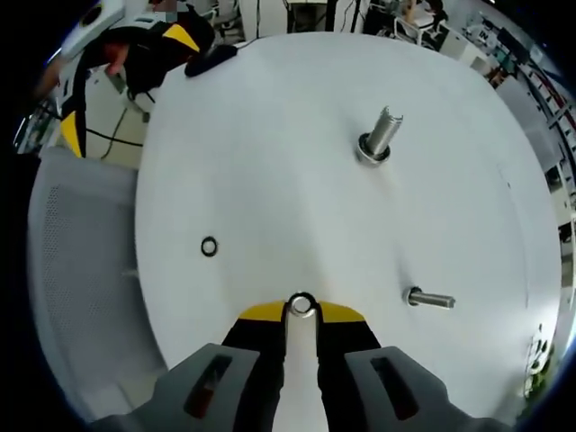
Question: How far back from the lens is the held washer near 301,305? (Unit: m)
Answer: 0.127 meters

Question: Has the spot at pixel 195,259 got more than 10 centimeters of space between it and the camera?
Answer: Yep

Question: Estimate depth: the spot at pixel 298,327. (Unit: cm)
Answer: 14.3 centimeters

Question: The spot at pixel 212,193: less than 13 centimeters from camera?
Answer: Nope

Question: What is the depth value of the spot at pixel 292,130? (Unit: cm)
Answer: 19.3 centimeters

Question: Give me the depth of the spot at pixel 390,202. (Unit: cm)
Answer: 17.0 centimeters

